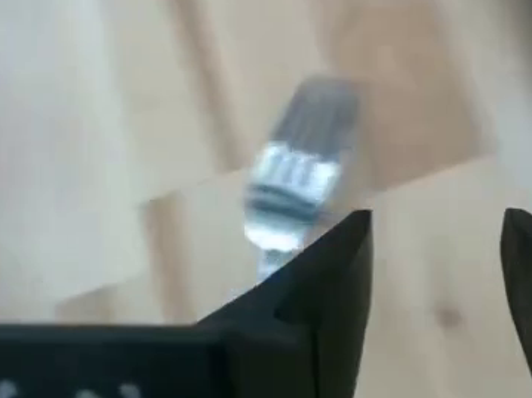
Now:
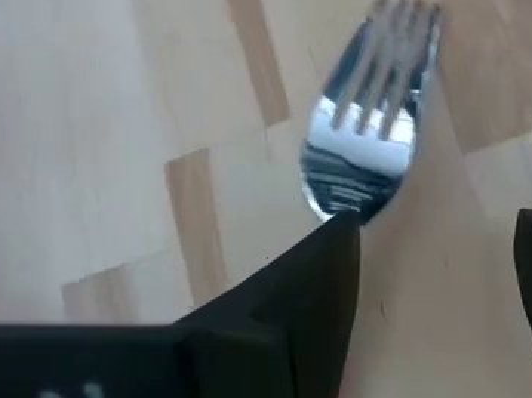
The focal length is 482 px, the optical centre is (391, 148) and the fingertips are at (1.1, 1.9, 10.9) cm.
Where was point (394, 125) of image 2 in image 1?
[312, 175]
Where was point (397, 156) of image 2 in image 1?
[317, 197]
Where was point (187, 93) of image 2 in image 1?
[155, 147]
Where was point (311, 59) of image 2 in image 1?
[253, 121]
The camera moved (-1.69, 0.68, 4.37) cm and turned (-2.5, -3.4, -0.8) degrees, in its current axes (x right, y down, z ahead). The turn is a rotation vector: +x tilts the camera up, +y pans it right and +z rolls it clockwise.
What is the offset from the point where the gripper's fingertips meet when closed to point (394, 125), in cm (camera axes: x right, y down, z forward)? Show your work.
Same point in image 1: (312, 175)
Lens distortion: small
With the camera's turn undone = (312, 175) rotated by (2.5, 3.4, 0.8) degrees = (341, 153)
Shift in x = 341 - 394 = -53 px
Pixels from centre = 341 - 391 = -50 px
Depth = (focal length · move right - pixels from centre · move ahead) / shift = (482 · (-1.69) - (-50) · 4.37) / (-53) = (-814.58 - (-218.5)) / (-53) = -596.08 / (-53) = 11.2 cm
Right of the camera = (x - centre x) · depth / focal length = (394 - 391) · 11.2 / 482 = 0.1 cm
Down from the camera = (y - centre y) · depth / focal length = (125 - 148) · 11.2 / 482 = -0.5 cm
Offset = (right, down, depth) - fingertips = (0.1, -0.5, 11.2) - (1.1, 1.9, 10.9) = (-1.0, -2.4, 0.3) cm
Is that point where the fingertips would close? no
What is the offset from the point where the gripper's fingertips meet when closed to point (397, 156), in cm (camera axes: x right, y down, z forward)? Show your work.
Same point in image 1: (317, 197)
Lens distortion: small
With the camera's turn undone = (317, 197) rotated by (2.5, 3.4, 0.8) degrees = (346, 175)
Shift in x = 346 - 397 = -51 px
Pixels from centre = 346 - 391 = -45 px
Depth = (focal length · move right - pixels from centre · move ahead) / shift = (482 · (-1.69) - (-45) · 4.37) / (-51) = (-814.58 - (-196.65)) / (-51) = -617.93 / (-51) = 12.1 cm
Right of the camera = (x - centre x) · depth / focal length = (397 - 391) · 12.1 / 482 = 0.2 cm
Down from the camera = (y - centre y) · depth / focal length = (156 - 148) · 12.1 / 482 = 0.2 cm
Offset = (right, down, depth) - fingertips = (0.2, 0.2, 12.1) - (1.1, 1.9, 10.9) = (-0.9, -1.7, 1.2) cm
Is that point where the fingertips would close? no
